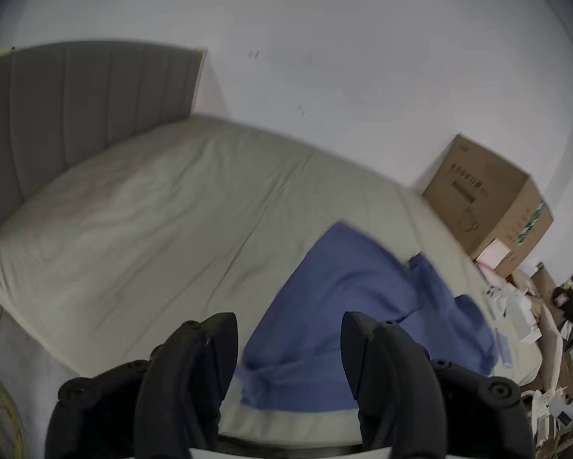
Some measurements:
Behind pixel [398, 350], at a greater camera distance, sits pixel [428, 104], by 79.4 centimetres.
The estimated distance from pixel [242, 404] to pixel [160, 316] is 14.1 centimetres.
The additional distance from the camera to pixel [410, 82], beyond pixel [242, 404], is 63.4 centimetres.
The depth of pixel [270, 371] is 21.0 centimetres.
